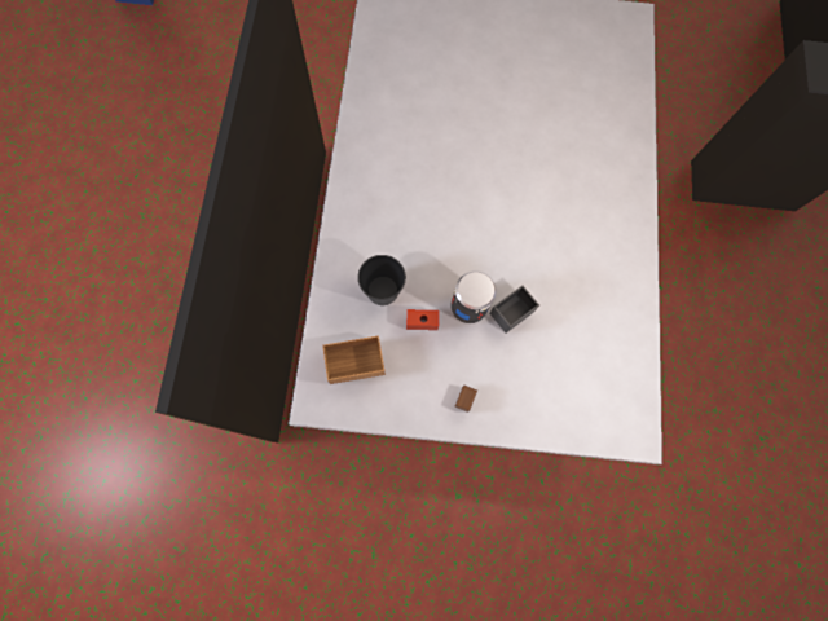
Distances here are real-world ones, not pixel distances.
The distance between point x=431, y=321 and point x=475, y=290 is 113 mm.
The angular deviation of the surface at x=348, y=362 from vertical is 90°.
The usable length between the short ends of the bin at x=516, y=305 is 68 mm.
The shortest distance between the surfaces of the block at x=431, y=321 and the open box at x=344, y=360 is 57 mm.
